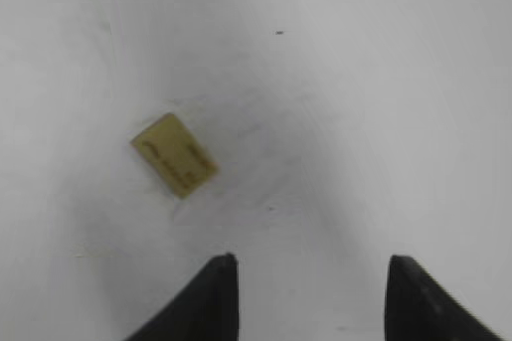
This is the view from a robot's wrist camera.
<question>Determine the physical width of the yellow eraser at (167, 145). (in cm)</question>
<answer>I'd put it at 2.2 centimetres.</answer>
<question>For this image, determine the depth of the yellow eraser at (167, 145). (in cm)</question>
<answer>The yellow eraser at (167, 145) sits about 21.4 centimetres away.</answer>
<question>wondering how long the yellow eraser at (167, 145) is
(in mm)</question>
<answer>It's 33 millimetres long.</answer>
